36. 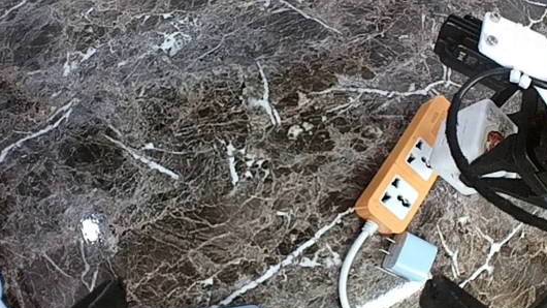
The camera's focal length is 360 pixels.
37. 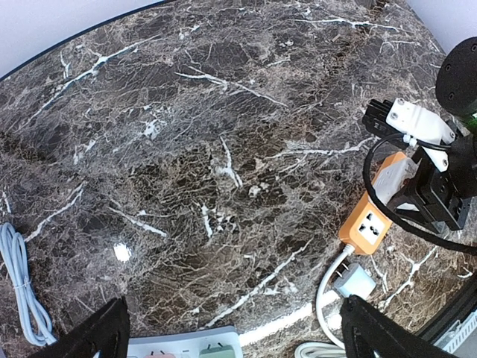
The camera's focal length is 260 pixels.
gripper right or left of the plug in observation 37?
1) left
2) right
1
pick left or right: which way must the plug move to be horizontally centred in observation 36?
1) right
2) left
2
